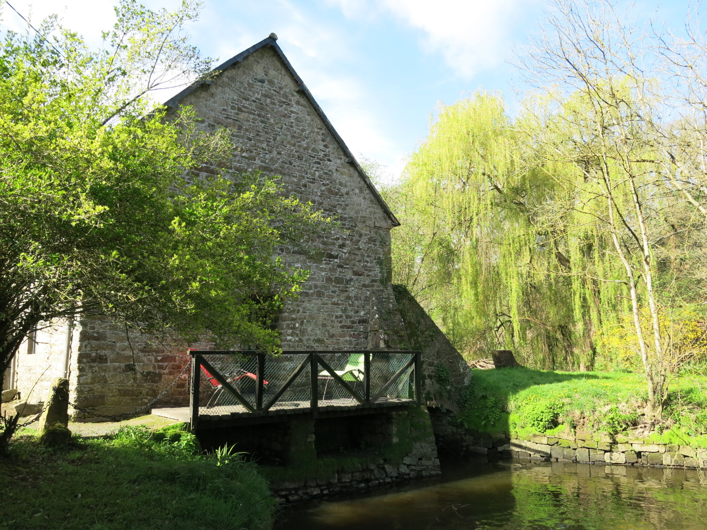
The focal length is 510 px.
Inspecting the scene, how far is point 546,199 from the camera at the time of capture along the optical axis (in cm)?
1492

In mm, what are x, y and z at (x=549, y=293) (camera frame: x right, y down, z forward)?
(5646, 812, 14797)

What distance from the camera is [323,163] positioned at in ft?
39.5

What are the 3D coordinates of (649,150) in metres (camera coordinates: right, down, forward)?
(6.19, -2.40, 10.73)

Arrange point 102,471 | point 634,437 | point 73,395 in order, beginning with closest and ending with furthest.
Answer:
point 102,471 → point 73,395 → point 634,437

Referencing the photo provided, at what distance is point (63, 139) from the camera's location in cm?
410

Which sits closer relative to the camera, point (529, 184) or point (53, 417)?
point (53, 417)

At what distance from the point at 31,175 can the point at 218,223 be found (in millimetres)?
2051

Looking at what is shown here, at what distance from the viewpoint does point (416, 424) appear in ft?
34.1

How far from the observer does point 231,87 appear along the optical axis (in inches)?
424

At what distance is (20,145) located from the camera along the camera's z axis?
12.4 feet

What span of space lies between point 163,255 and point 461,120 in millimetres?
12979

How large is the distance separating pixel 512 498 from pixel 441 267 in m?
8.74

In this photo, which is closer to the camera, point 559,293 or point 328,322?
point 328,322

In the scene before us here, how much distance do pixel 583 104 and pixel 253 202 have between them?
1007cm

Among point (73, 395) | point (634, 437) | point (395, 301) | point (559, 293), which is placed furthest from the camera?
point (559, 293)

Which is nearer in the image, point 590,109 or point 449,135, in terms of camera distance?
point 590,109

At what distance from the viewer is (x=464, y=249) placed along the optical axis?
15.4m

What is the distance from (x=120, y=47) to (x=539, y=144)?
11321mm

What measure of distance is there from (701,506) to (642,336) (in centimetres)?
388

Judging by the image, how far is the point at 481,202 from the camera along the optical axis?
15.2 metres

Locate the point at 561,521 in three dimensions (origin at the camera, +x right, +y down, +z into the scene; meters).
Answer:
(2.86, 3.53, 7.04)

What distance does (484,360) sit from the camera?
16.7m
